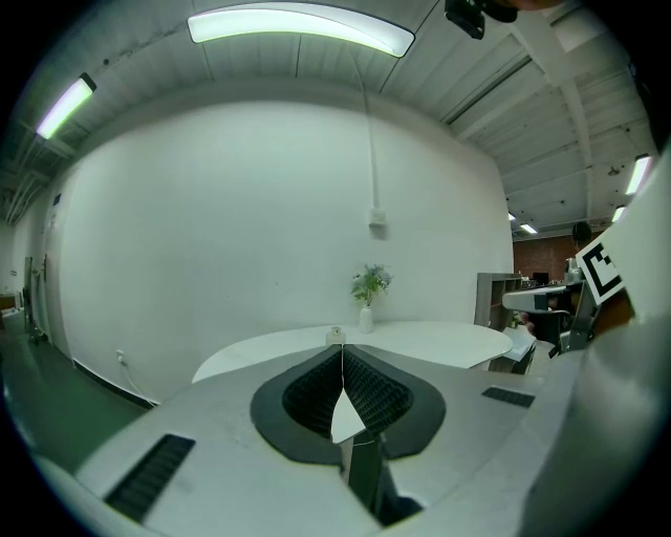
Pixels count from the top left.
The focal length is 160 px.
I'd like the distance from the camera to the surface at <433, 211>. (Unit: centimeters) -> 94.8cm
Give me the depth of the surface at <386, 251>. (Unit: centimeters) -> 84.8cm
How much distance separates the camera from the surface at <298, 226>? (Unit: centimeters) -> 74.1cm
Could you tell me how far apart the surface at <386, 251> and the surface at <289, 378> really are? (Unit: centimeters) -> 84.8cm
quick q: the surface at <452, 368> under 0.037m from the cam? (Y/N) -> N
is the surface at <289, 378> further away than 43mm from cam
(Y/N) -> Y
